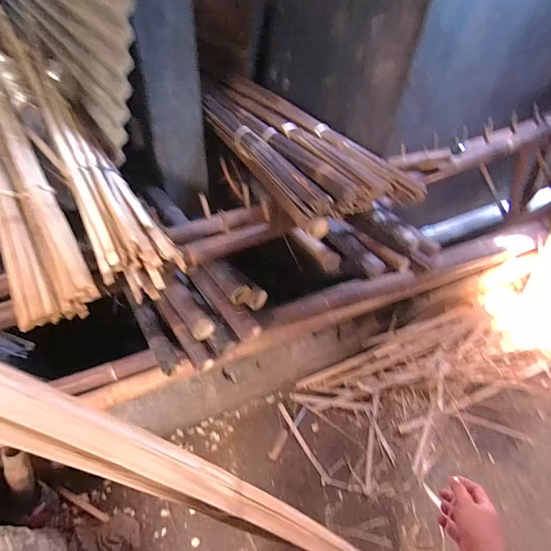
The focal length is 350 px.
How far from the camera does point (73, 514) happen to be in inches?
49.73

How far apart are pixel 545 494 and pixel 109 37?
7.741 feet

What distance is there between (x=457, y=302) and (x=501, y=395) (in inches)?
19.17

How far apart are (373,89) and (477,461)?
5.449ft

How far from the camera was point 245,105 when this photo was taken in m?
1.433

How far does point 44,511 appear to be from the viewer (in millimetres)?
1212

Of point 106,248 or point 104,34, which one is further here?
point 104,34

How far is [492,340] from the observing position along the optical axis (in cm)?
172.9

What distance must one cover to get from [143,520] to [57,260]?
3.444 ft

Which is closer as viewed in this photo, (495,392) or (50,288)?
(50,288)

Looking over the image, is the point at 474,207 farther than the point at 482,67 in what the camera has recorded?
Yes

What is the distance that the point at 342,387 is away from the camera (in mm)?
1662

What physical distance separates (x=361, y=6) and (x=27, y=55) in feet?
4.466

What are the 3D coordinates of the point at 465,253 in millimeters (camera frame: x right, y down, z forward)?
(892, -102, 1654)

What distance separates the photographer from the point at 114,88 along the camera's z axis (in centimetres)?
118.9

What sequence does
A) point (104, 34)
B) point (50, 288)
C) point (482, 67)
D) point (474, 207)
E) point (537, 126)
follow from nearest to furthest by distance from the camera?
point (50, 288) < point (104, 34) < point (482, 67) < point (537, 126) < point (474, 207)

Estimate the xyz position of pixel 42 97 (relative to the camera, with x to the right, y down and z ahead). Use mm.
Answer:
(-836, -641, 1265)

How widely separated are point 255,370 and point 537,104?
1683mm

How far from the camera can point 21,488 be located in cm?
117.2

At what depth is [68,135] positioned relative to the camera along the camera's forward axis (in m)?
1.140

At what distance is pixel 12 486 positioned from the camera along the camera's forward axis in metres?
1.152

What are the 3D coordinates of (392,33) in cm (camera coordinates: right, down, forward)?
(44.3, -91.9, 133.4)

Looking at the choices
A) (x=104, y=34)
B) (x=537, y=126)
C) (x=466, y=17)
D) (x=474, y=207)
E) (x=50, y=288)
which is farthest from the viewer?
(x=474, y=207)
